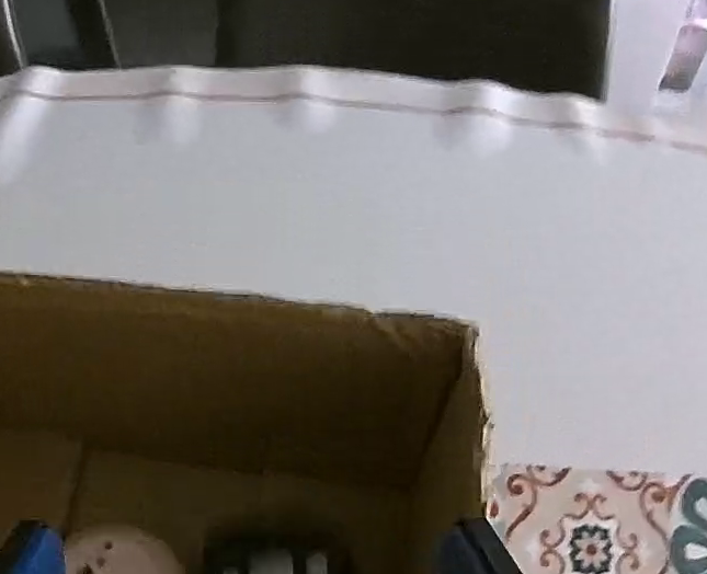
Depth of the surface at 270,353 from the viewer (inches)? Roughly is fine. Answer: I'd say 8 in.
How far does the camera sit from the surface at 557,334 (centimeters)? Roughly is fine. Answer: Depth: 37 cm.
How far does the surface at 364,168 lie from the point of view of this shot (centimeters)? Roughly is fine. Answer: I'd estimate 44 cm.
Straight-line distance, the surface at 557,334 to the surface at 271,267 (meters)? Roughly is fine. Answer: Roughly 0.17 m in a straight line.
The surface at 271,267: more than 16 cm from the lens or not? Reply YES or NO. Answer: YES.
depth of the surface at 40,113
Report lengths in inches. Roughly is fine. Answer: Its depth is about 19 in.
